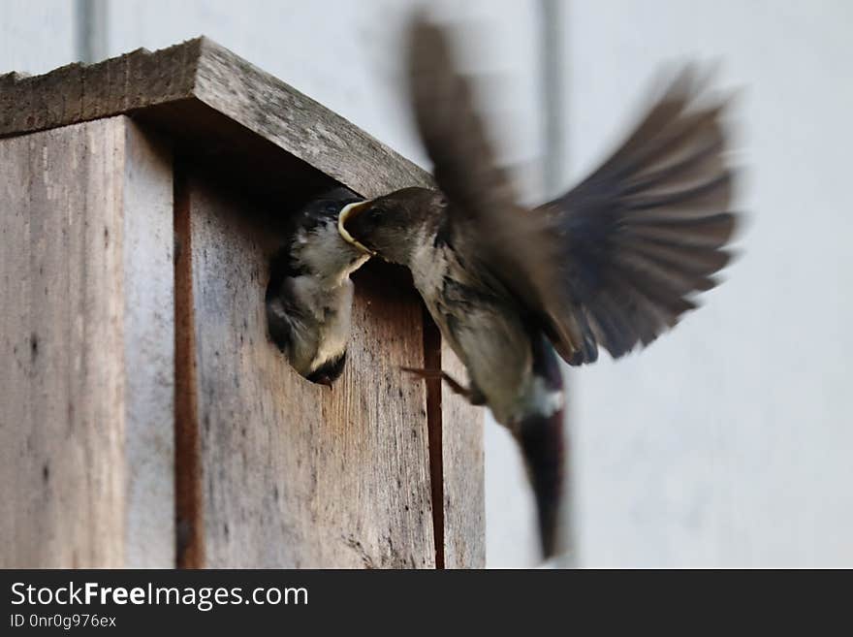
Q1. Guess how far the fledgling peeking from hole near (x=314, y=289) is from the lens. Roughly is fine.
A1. ~808 mm

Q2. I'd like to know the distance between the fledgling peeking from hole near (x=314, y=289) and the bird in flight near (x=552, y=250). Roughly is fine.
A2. ~95 mm

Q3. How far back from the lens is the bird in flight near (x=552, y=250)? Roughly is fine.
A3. ~758 mm

